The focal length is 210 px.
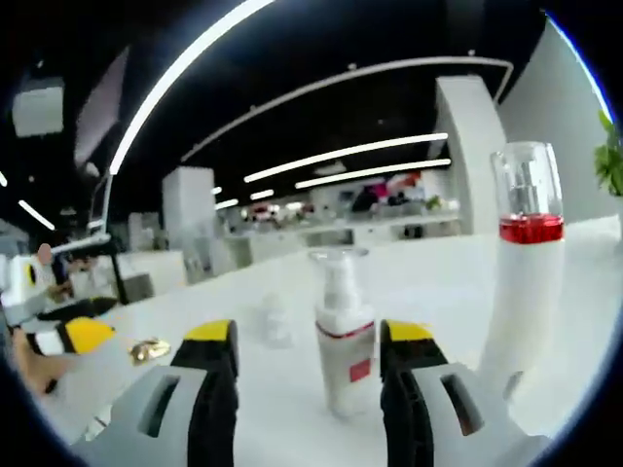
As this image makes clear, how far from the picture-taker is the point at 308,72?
2.04 m

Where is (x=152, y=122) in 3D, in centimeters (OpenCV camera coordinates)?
(-263.9, -186.6, 235.2)

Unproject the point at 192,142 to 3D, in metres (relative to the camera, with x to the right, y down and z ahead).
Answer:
(-2.361, -1.826, 3.413)

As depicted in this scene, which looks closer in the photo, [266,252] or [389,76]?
[389,76]

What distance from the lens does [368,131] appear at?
3.71 metres

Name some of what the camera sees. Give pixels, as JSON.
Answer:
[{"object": "red band", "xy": [341, 337]}]

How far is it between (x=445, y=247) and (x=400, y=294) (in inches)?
15.72

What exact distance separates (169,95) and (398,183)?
16.310ft

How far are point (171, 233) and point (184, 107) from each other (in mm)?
2878

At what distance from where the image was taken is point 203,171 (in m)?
4.54

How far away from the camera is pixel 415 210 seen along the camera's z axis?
3.69m

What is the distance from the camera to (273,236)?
2.91m

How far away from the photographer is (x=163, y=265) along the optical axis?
5.198 feet

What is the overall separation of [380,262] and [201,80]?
291.6 centimetres

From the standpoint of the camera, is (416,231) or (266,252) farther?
(416,231)

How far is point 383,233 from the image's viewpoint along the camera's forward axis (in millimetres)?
2173

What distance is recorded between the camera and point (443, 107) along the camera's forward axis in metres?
2.01

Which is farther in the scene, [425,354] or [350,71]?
[350,71]
